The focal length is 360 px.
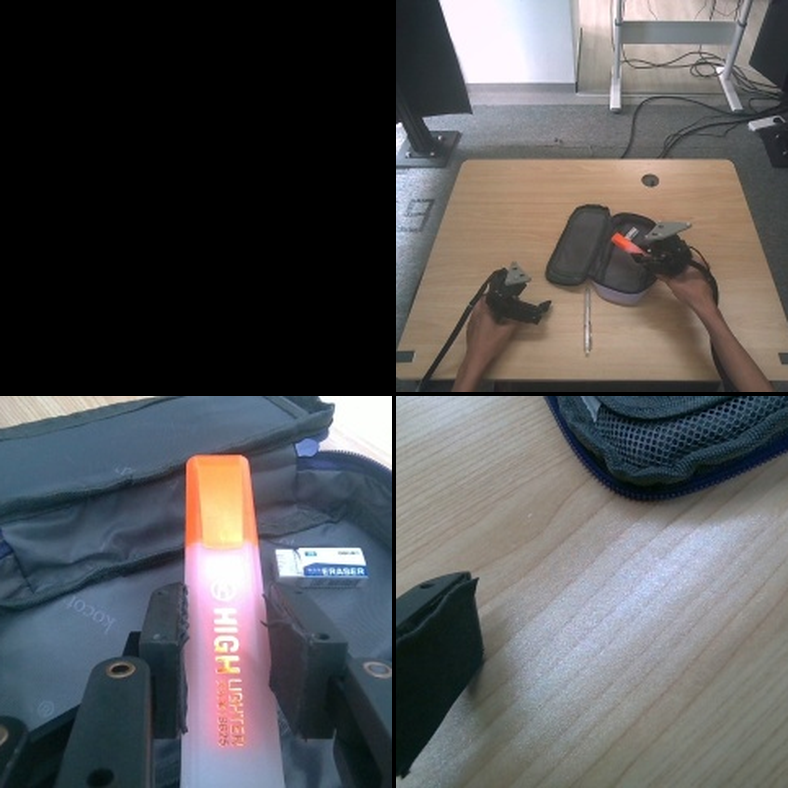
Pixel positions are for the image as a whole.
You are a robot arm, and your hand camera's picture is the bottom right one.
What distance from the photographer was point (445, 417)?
13.6cm

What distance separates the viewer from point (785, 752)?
0.273ft

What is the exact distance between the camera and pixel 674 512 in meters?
0.112

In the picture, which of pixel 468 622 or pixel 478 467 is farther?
pixel 478 467

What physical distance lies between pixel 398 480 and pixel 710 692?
0.397 ft

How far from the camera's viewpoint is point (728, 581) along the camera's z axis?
102mm

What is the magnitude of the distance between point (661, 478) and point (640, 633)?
4.6 cm

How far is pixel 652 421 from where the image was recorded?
10.7 cm

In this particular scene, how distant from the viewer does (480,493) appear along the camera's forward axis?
4.79 inches

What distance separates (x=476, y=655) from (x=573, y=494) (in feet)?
0.193

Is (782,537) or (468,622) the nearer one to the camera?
(468,622)

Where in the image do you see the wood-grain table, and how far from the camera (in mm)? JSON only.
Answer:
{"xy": [651, 642], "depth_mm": 97}

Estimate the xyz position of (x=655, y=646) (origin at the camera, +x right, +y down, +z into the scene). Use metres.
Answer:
(0.017, 0.015, 0.097)

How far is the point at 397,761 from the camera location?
6.4 cm

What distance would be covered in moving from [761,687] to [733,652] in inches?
0.44

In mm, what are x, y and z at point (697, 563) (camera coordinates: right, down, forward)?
(32, -9, 105)

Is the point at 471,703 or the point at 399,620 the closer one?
the point at 399,620

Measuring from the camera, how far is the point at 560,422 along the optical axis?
0.127m
